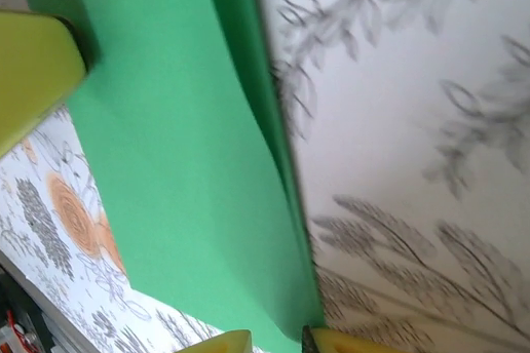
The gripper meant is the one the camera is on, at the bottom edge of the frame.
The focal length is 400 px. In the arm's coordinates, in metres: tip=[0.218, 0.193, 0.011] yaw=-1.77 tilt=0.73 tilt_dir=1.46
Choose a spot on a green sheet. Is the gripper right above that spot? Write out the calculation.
Green sheet: pixel (175, 112)
Spot straight below the gripper: (293, 335)
Error right in the picture ≈ -0.033 m
Error up in the picture ≈ 0.049 m
Picture right, in the arm's axes = (cos(yaw), sin(yaw)) = (cos(-1.77), sin(-1.77)) = (-0.198, -0.980)
Picture up, in the arm's axes = (-sin(yaw), cos(yaw)) = (0.980, -0.198)
Move = error right * picture right + error up * picture up = -0.033 * (-0.198, -0.980) + 0.049 * (0.980, -0.198) = (0.055, 0.023) m
New position = tip + move = (0.218, 0.193) + (0.055, 0.023) = (0.273, 0.216) m
Distance to move = sqrt(0.055^2 + 0.023^2) = 0.060 m
Lined up (within 0.02 m)? 0.060 >= 0.02, so no
